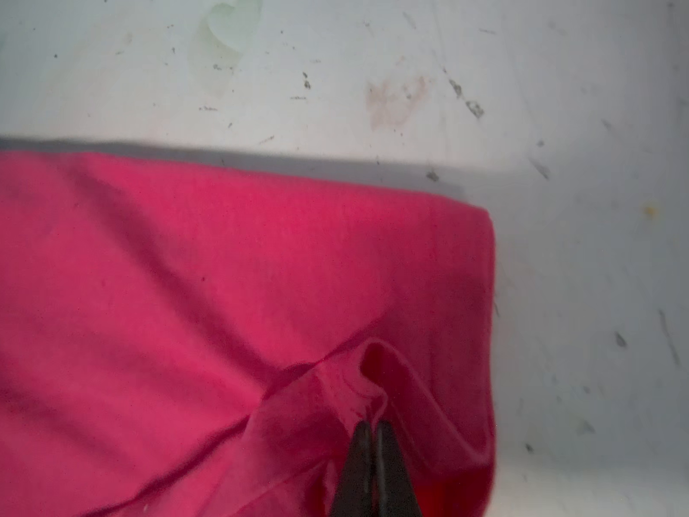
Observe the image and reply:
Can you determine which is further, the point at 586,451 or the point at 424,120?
the point at 424,120

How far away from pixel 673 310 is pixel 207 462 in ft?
0.609

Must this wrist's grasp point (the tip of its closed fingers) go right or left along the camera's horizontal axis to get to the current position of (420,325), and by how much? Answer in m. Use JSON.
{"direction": "right", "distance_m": 0.022}

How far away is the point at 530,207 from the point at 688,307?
0.061 m

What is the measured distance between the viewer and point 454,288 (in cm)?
10.6

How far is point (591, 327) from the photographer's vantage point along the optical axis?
99 mm

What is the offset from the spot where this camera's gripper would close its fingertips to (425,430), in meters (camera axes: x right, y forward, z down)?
(0.022, 0.008, 0.004)

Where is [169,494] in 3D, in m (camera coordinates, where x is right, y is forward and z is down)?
(-0.073, 0.125, 0.092)

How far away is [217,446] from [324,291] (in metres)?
0.074

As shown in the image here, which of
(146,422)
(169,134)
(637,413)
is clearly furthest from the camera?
(169,134)

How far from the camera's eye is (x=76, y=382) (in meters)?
0.143

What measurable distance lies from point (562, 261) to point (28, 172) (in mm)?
251

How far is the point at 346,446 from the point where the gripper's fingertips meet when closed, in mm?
21

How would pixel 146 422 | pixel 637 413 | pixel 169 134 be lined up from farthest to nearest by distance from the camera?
pixel 169 134 → pixel 146 422 → pixel 637 413

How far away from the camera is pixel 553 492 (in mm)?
95

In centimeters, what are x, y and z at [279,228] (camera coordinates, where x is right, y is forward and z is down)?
(-2.7, 12.7, -1.1)

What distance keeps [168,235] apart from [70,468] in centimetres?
10.8

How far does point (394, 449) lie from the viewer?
0.250 ft

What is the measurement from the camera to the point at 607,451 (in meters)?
0.092

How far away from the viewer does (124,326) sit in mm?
139

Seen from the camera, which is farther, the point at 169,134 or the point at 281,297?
the point at 169,134

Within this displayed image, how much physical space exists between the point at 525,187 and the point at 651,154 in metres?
0.045

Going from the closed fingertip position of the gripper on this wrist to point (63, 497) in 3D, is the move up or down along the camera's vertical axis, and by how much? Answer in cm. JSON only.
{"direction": "down", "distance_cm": 4.7}

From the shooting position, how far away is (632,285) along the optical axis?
97mm

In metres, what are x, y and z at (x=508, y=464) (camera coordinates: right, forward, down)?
(0.061, 0.100, 0.071)

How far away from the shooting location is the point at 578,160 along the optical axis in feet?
0.354
